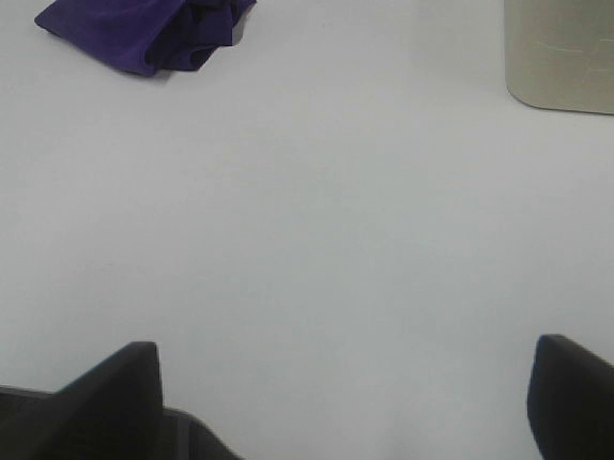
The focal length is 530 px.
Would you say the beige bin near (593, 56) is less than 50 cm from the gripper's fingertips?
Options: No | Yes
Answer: Yes
